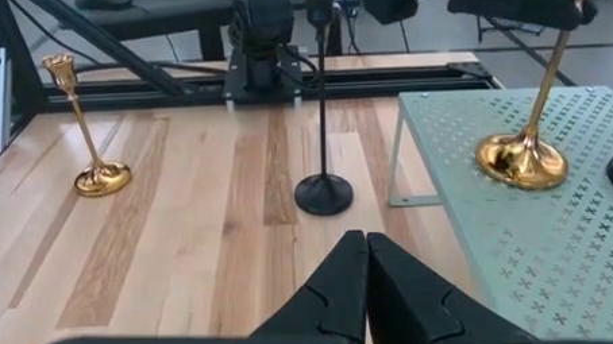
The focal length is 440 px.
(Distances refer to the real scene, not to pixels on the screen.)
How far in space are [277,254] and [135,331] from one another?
14.5cm

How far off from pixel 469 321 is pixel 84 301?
42.6 cm

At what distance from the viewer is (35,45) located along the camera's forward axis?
0.664 meters

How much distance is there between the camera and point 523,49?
115.94 inches

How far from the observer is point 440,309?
0.212 feet

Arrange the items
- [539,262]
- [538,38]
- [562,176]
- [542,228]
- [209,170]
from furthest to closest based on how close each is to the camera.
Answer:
[538,38] > [209,170] > [562,176] > [542,228] > [539,262]

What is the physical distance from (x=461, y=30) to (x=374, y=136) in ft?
9.921

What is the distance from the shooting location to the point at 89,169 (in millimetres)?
566

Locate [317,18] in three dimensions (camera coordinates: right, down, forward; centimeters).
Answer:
(1.0, -13.5, 38.6)

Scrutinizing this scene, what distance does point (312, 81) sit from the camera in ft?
2.382

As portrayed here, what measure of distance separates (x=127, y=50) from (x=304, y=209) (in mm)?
379

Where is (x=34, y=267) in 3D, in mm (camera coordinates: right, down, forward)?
(-269, 95, 442)

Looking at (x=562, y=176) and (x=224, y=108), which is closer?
(x=562, y=176)

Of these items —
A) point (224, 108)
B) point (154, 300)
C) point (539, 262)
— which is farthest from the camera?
point (224, 108)

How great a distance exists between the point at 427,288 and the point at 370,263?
0.016 meters

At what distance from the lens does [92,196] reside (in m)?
0.529

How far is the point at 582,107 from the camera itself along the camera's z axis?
39.4cm

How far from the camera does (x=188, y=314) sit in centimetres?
39.1

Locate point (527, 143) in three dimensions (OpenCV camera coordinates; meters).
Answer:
(0.164, -0.021, 0.318)

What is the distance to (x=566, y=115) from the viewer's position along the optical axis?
0.383m

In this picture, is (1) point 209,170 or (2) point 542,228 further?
(1) point 209,170

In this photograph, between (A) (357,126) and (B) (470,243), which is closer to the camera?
(B) (470,243)
